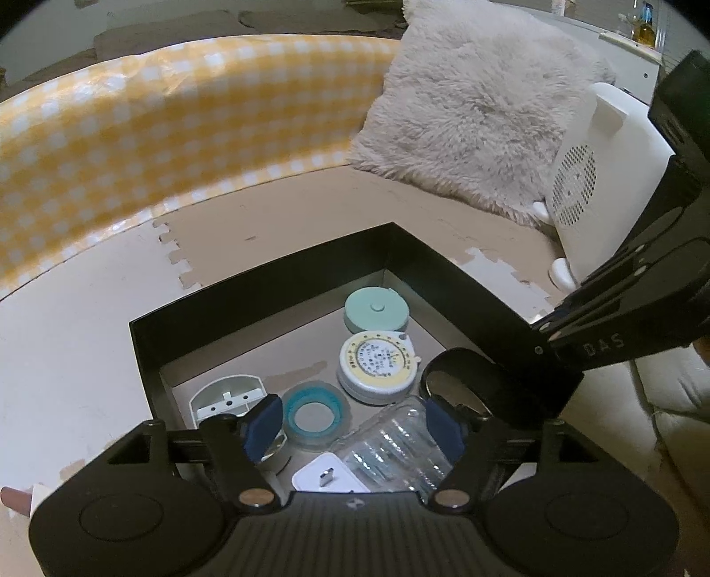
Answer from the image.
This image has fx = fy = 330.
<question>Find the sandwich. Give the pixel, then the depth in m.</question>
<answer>No sandwich in view, so I can't say.</answer>
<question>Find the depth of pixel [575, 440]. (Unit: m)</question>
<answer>The camera is 0.075 m from pixel [575, 440].</answer>
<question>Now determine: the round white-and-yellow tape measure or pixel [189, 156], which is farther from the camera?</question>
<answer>Farther: pixel [189, 156]</answer>
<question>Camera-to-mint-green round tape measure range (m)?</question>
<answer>The camera is 0.252 m from the mint-green round tape measure.</answer>
